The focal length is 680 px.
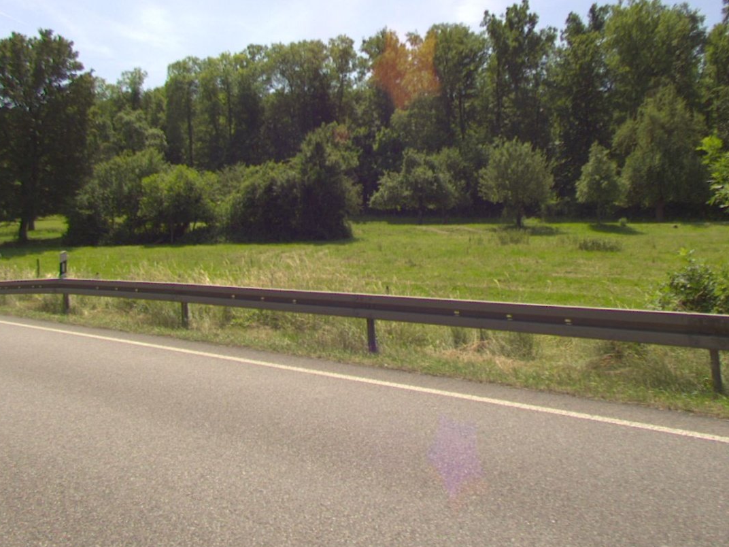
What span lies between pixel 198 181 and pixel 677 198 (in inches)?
1738

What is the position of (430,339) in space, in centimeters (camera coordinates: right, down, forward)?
(100, 96, 1034)

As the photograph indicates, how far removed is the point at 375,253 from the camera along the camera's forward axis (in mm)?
41150

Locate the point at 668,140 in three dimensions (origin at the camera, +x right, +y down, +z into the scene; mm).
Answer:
(30630, -13093, 68361)

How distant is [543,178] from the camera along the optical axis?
5869 centimetres

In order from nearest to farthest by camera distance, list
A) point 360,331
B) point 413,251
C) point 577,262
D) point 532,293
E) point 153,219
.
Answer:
point 360,331 < point 532,293 < point 577,262 < point 413,251 < point 153,219

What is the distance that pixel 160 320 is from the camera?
43.8 feet

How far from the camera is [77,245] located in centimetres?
5366

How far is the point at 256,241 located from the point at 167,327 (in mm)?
40384

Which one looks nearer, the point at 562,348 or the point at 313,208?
the point at 562,348

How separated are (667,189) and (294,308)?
209 ft

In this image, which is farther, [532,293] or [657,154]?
[657,154]

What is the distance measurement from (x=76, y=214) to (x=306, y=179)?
1817cm

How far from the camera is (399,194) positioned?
70.9m

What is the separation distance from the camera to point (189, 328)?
1112 centimetres

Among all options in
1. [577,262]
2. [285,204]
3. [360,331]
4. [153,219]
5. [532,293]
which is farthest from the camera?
[153,219]

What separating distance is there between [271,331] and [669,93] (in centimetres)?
7075

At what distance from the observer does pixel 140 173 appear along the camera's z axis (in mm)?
55243

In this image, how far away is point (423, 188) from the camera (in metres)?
67.5

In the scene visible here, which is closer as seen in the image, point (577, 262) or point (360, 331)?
point (360, 331)

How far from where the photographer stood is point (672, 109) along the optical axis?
6665 centimetres

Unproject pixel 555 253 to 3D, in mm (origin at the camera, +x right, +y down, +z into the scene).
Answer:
(10508, -1086, 37523)

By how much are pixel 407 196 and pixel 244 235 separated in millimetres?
21465
